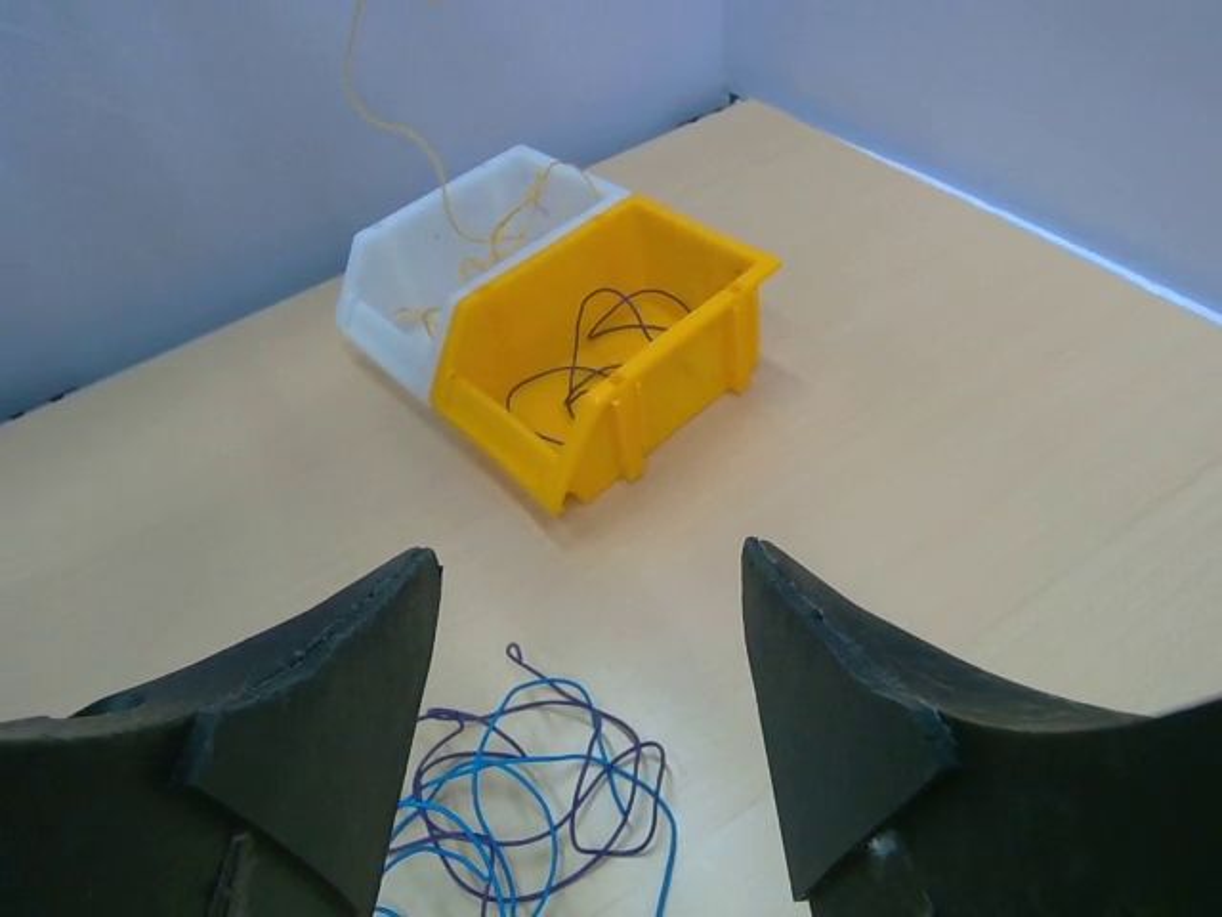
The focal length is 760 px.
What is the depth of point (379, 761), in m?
0.11
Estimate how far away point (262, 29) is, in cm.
52.1
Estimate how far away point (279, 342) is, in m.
0.56
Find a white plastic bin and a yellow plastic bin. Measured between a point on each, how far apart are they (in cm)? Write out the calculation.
White plastic bin: pixel (413, 268), depth ≈ 50.2 cm
Yellow plastic bin: pixel (613, 335), depth ≈ 49.5 cm
Difference in the image plane ≈ 14.1 cm
Depth difference = 50.2 - 49.5 = 0.7 cm
Straight-line distance = sqrt(difference in the image plane^2 + depth difference^2) = sqrt(14.1^2 + 0.7^2) = 14.1 cm
